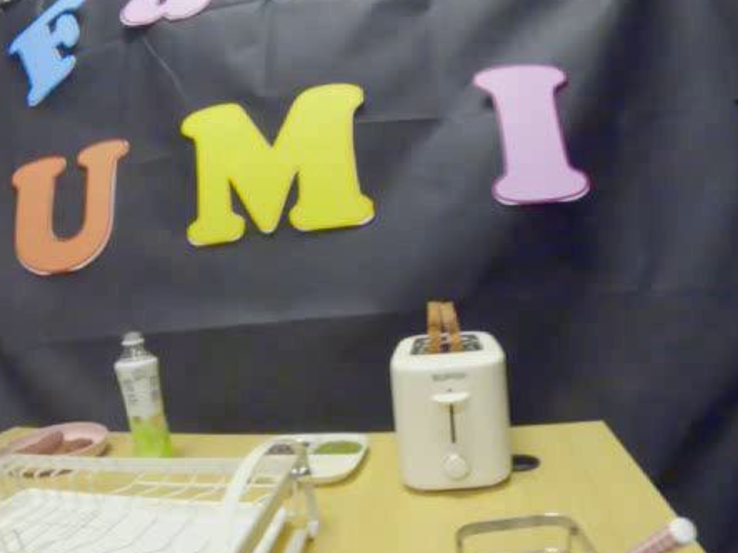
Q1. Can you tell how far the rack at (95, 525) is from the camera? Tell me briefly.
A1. Somewhere near 17.0 inches.

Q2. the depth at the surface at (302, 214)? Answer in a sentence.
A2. It's about 36.5 inches away.

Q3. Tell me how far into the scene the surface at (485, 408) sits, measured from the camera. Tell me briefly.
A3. Roughly 20.7 inches from the viewpoint.

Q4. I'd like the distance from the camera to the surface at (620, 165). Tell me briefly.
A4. Maybe 33.8 inches.

